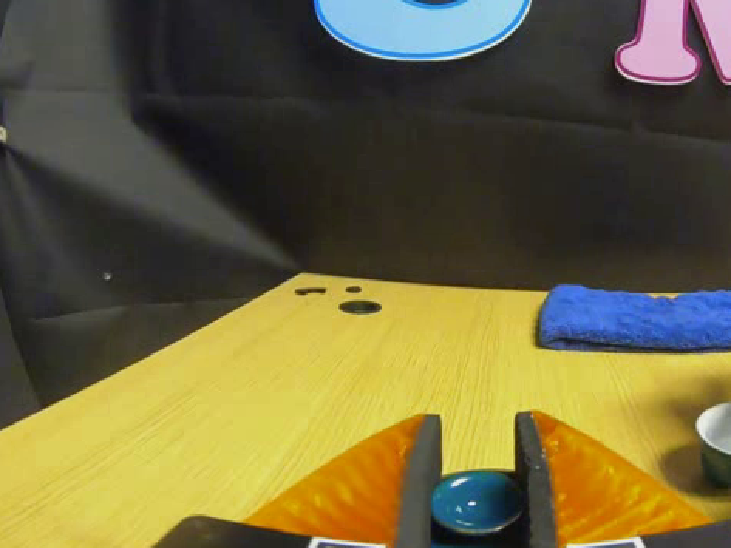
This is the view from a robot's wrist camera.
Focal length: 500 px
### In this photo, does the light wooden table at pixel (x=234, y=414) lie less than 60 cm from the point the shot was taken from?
yes

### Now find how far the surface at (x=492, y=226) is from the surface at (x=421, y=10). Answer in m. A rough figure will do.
0.35 m

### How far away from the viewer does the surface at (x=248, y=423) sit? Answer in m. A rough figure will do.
0.35 m

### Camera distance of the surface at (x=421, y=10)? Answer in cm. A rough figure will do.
54 cm

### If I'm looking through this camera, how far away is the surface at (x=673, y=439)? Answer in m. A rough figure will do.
0.30 m

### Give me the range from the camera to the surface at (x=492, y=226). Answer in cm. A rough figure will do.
67 cm

